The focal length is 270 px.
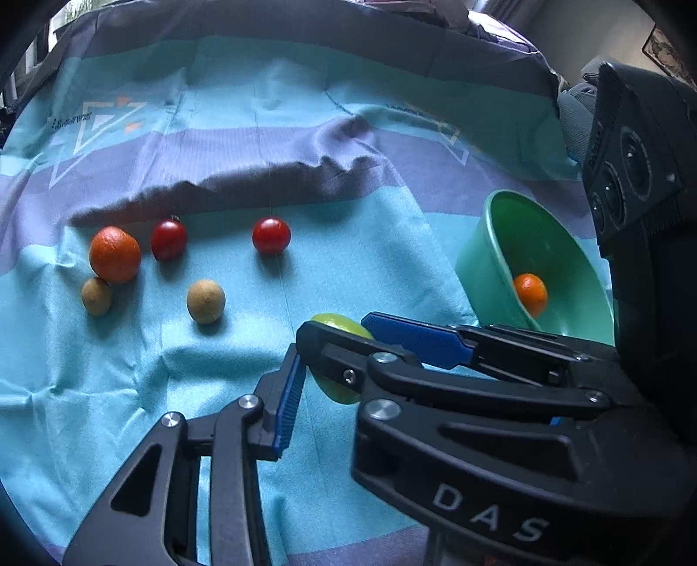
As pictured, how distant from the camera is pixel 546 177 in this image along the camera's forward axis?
1.593 feet

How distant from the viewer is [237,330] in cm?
15.6

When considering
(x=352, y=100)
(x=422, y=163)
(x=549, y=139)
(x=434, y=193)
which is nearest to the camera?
(x=434, y=193)

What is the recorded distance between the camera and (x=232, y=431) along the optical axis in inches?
2.46

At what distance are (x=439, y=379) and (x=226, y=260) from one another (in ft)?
0.558

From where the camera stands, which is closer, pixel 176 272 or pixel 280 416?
pixel 280 416

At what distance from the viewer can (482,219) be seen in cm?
18.0

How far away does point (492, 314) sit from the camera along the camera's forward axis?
0.159m

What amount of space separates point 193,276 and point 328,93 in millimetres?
373

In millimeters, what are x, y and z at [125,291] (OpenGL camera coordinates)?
(-160, -4, -141)

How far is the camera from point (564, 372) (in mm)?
73

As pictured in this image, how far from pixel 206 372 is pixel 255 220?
0.396 ft

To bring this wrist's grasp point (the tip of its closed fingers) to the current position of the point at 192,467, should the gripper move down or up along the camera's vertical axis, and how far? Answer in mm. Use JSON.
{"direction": "down", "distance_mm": 22}

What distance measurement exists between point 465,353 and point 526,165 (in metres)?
0.634

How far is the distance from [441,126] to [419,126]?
67 mm

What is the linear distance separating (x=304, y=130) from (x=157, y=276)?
0.777ft

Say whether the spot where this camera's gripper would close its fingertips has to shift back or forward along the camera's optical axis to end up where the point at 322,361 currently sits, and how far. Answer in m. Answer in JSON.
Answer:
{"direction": "back", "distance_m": 0.041}

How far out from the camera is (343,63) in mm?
374

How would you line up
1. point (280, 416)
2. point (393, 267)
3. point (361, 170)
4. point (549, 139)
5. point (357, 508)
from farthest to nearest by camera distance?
point (549, 139) > point (361, 170) > point (393, 267) > point (357, 508) > point (280, 416)

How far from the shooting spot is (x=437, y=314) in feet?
0.602

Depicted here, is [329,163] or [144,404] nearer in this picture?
[144,404]

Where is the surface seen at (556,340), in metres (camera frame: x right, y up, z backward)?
(0.098, -0.026, -0.096)

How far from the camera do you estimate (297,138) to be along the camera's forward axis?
266 mm

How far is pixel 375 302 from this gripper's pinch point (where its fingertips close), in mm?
74

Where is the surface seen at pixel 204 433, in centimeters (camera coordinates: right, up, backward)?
(-4.6, -4.7, -6.5)

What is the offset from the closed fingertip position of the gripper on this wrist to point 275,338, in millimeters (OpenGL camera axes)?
(-46, 2, -30)

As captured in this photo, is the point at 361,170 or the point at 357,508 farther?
the point at 361,170
